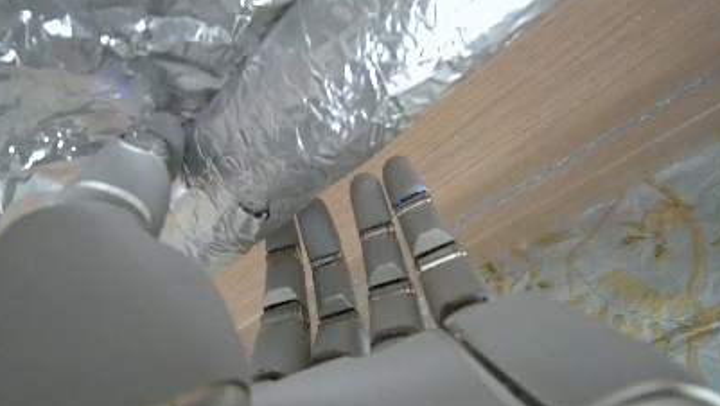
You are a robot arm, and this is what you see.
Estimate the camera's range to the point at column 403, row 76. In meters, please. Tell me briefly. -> Along the camera's viewing axis, the point at column 403, row 76 is 0.110 meters out.
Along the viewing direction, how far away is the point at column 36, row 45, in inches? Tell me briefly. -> The depth of the point at column 36, row 45 is 3.6 inches.
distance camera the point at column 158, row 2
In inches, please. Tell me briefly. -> The camera is separated from the point at column 158, row 2 by 4.1 inches.
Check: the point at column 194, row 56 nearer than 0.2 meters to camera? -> Yes.
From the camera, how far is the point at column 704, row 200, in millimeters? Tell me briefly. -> The estimated depth of the point at column 704, row 200 from the camera is 576 millimeters.
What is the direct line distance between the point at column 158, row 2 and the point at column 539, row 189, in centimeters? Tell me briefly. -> The point at column 158, row 2 and the point at column 539, row 189 are 39.8 centimeters apart.
